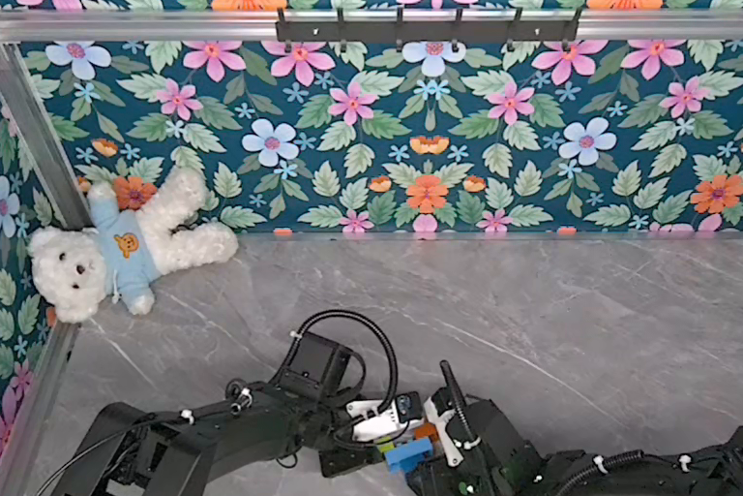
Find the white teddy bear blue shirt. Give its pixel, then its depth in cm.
(118, 258), 109.6 cm
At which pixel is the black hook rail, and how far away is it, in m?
(519, 29), 0.930 m
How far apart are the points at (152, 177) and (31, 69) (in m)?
0.233
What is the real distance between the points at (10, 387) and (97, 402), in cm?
14.3
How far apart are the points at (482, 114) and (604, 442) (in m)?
0.515
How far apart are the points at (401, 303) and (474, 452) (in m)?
0.450
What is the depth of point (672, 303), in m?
1.141
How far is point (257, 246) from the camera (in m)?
1.219
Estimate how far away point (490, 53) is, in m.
1.002
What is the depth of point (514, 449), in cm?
74.0
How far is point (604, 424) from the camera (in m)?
1.003
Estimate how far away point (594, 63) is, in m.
1.019
